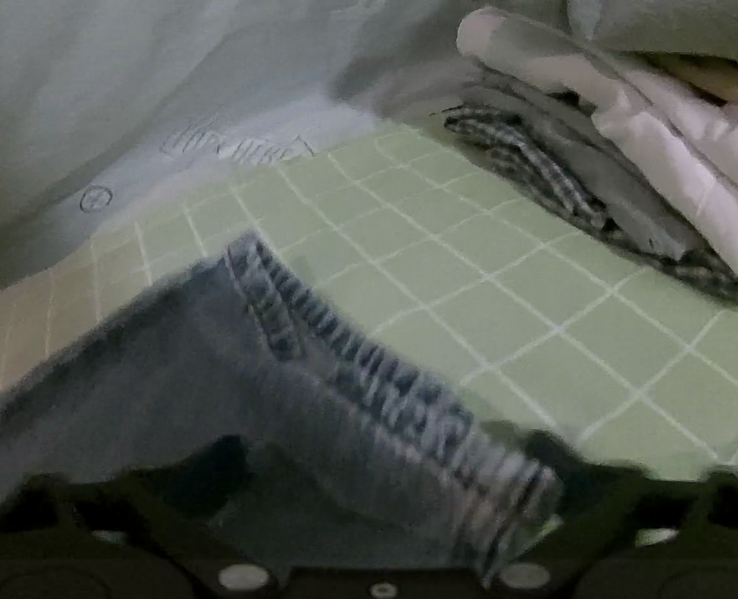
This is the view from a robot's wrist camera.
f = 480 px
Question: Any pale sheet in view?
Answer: yes

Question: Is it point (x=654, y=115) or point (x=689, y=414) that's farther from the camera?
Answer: point (x=654, y=115)

